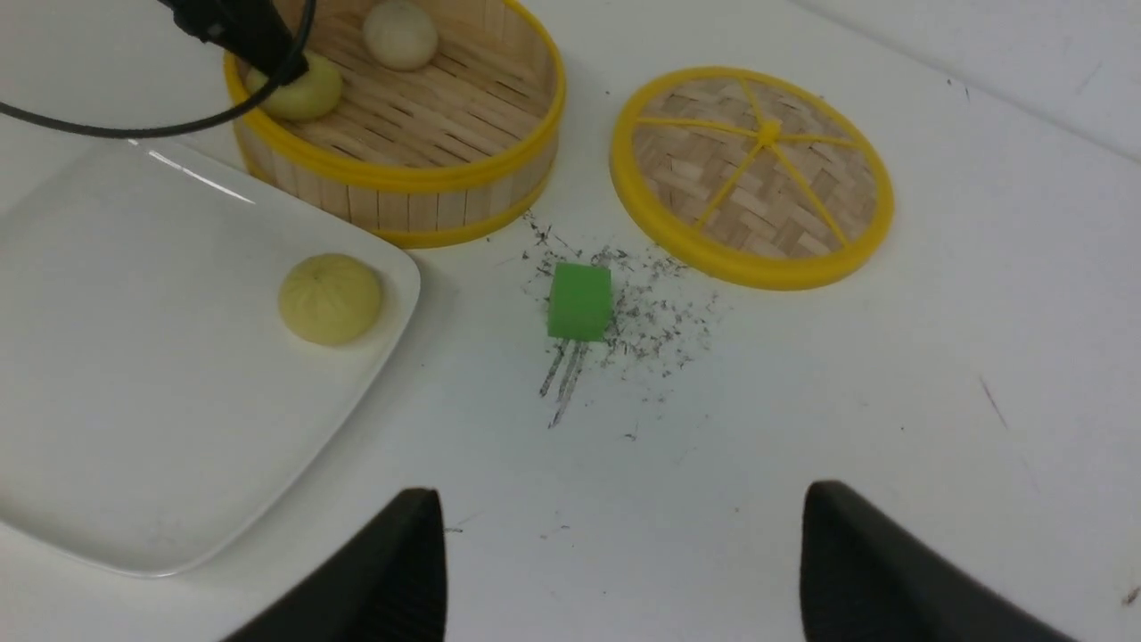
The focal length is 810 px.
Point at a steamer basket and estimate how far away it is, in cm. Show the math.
Position in the image: (425, 154)
Opposite edges: (235, 123), (558, 123)
Size in pixels = 558 - 235 = 323 px
Real size ≈ 20.4 cm
Distance = focal length × real size / size in pixels = 810 × 20.4 / 323 = 51.2 cm
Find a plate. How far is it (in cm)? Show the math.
Position in the image: (176, 407)
Opposite edges: (68, 553), (248, 177)
Size in pixels = √((248 - 68)² + (553 - 177)²) = 417 px
Real size ≈ 24.5 cm
Distance = focal length × real size / size in pixels = 810 × 24.5 / 417 = 47.6 cm
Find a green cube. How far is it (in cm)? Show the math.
Position in the image: (580, 308)
Opposite edges: (577, 340), (584, 265)
Size in pixels = √((584 - 577)² + (340 - 265)²) = 75 px
Real size ≈ 4.8 cm
Distance = focal length × real size / size in pixels = 810 × 4.8 / 75 = 51.8 cm
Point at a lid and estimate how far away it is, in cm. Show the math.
Position in the image: (751, 175)
Opposite edges: (614, 136), (889, 222)
Size in pixels = √((889 - 614)² + (222 - 136)²) = 288 px
Real size ≈ 21.4 cm
Distance = focal length × real size / size in pixels = 810 × 21.4 / 288 = 60.2 cm
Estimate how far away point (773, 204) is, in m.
0.576
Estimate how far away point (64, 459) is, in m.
0.412
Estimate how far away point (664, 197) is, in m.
0.574
